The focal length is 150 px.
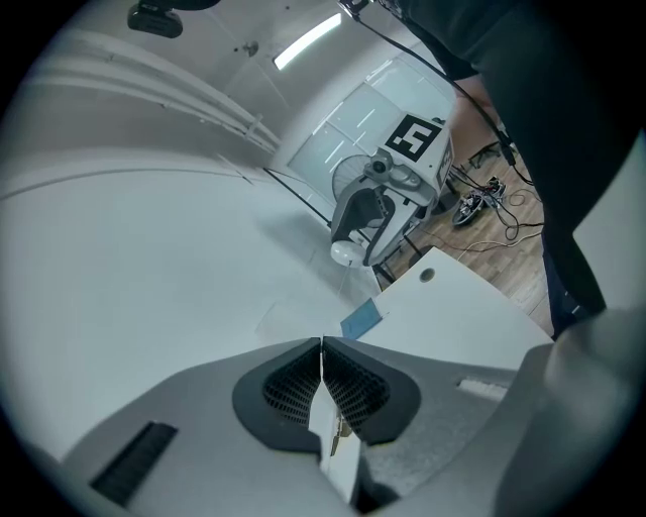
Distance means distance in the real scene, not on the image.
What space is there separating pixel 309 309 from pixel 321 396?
0.392 meters

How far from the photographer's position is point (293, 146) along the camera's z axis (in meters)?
2.504

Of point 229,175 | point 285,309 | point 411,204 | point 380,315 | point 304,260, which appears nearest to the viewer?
point 411,204

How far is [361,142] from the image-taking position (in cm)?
235.4

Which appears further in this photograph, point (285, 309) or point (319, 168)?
point (319, 168)

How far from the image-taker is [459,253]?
1201 mm

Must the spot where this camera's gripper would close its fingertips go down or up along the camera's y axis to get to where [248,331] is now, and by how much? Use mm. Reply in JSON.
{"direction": "down", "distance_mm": 188}

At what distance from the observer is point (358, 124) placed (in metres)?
2.228

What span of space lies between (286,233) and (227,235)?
54.0cm

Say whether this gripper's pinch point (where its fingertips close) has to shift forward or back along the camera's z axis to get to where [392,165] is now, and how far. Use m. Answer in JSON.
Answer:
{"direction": "forward", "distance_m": 0.049}

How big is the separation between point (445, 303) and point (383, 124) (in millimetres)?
3266

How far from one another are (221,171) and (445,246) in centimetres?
249.1

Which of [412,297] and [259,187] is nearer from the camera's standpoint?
[412,297]

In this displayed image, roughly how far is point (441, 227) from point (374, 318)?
5.753 feet

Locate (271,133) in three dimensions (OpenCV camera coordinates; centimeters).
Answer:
(-86.5, -210.2, 205.7)

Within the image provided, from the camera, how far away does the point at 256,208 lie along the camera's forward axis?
1.173 metres

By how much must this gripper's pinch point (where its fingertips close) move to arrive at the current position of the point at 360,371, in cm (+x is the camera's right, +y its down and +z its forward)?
(1.3, 0.7, -4.0)

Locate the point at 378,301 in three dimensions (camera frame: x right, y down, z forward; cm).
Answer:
(26.5, 20.4, 69.0)

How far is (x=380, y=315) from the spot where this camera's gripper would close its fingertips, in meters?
0.571

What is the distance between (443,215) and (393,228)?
2.232 meters

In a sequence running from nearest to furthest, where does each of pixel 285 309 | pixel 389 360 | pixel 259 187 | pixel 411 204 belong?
1. pixel 389 360
2. pixel 411 204
3. pixel 285 309
4. pixel 259 187

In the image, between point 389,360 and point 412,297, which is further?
point 412,297

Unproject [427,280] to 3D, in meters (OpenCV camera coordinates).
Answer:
(0.405, 0.083, 0.518)

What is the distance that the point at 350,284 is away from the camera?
1340mm

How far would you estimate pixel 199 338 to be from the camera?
12.63 inches

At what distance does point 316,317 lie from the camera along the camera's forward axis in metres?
0.728

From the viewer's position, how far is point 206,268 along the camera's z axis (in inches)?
19.57
